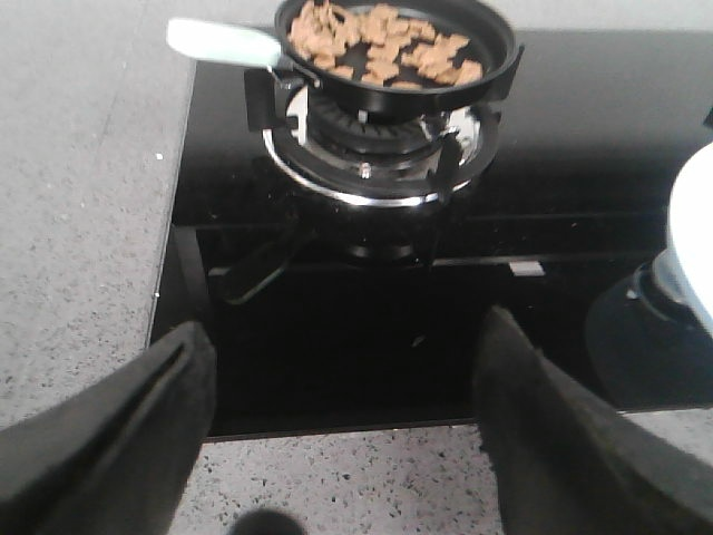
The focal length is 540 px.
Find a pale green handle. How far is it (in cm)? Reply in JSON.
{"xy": [198, 39], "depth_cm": 28.5}
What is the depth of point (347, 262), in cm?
34.3
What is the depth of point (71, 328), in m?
0.305
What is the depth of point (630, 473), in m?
0.069
